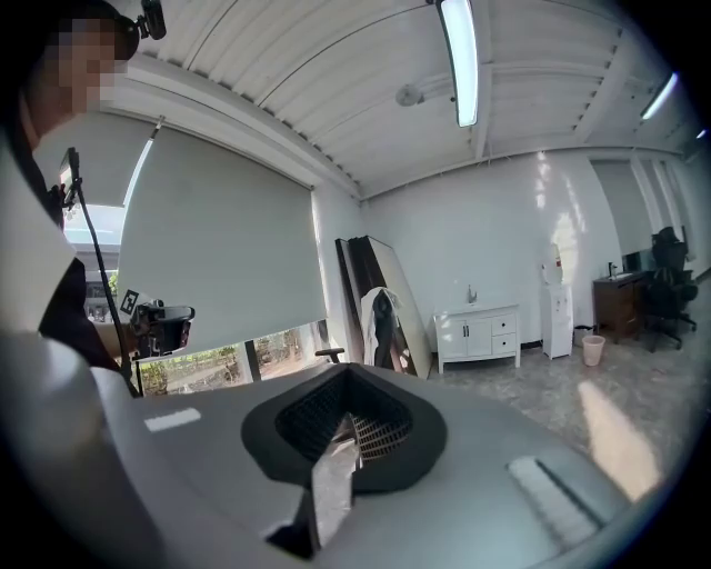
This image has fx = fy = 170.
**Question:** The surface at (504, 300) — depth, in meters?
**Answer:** 1.810 meters

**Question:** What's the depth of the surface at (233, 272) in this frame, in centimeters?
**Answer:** 109.8 centimeters

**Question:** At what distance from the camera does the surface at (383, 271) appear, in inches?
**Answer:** 72.6 inches

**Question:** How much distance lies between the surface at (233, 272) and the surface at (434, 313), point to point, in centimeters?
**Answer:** 209.2 centimeters

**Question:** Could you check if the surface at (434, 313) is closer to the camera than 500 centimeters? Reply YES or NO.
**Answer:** YES

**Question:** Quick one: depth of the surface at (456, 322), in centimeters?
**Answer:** 176.4 centimeters

